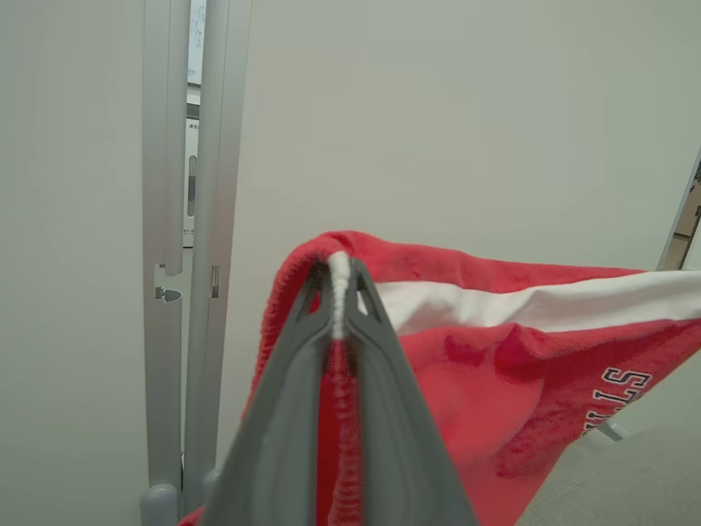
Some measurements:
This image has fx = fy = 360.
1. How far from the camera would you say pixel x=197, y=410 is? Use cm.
38.0 centimeters.
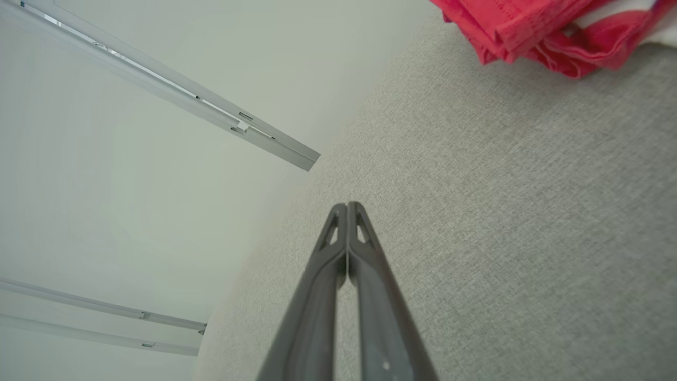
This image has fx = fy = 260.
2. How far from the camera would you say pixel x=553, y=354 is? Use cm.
10.7 centimeters.
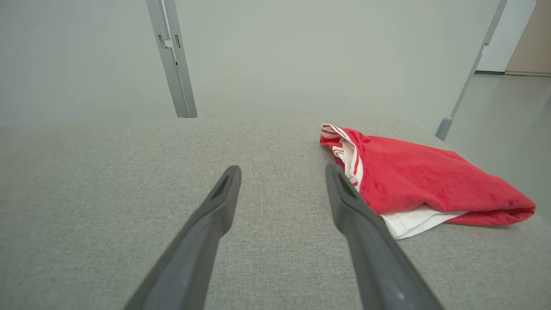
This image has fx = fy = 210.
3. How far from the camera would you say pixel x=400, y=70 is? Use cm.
68.6 centimeters.
